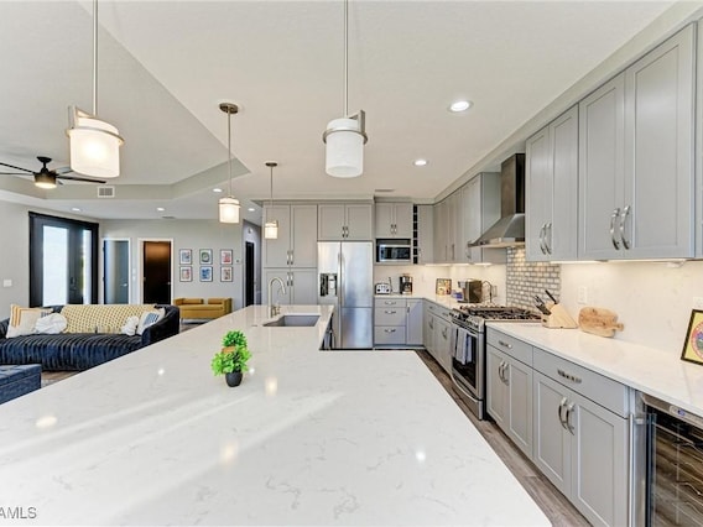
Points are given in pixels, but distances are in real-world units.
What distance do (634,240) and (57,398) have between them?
2631 millimetres

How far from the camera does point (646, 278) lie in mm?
2057

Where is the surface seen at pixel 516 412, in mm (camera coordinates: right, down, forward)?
(1167, 1055, 2427)

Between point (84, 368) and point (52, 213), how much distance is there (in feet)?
14.2

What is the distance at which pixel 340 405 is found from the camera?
1182mm

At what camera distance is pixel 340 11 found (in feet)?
4.73

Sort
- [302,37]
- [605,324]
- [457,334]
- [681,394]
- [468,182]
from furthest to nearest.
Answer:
[468,182] → [457,334] → [605,324] → [302,37] → [681,394]

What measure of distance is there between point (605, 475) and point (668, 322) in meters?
0.92

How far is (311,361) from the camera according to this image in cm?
171

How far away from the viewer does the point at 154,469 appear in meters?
0.79

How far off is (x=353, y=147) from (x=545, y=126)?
1.95 meters

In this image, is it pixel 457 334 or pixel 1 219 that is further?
pixel 1 219

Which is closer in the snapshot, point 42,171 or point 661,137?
point 661,137

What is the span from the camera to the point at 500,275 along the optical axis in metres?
4.09

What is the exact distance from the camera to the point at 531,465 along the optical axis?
2.34m

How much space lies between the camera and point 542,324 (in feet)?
8.73

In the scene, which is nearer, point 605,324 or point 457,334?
point 605,324

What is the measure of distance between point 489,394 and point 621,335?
1.10m

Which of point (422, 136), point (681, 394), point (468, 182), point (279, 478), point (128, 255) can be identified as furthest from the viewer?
point (128, 255)

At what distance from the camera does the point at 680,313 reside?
1844 millimetres

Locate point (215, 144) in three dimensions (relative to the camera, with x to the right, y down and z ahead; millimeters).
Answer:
(-1493, -1313, 3713)

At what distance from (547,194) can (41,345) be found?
221 inches

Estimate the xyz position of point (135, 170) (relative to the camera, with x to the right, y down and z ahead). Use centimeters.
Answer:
(-297, -128, 462)
